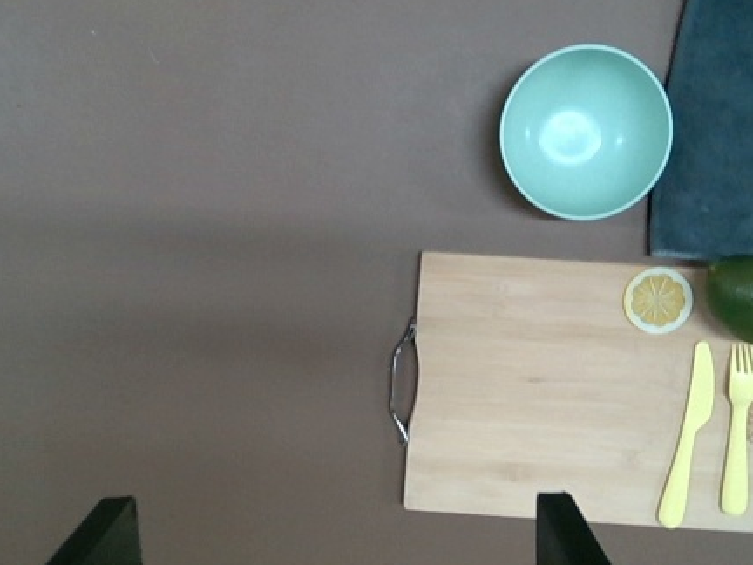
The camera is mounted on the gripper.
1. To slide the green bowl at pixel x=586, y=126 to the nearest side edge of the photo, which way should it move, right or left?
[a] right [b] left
a
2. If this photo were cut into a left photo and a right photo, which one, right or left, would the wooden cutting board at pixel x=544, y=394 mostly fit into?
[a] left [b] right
b
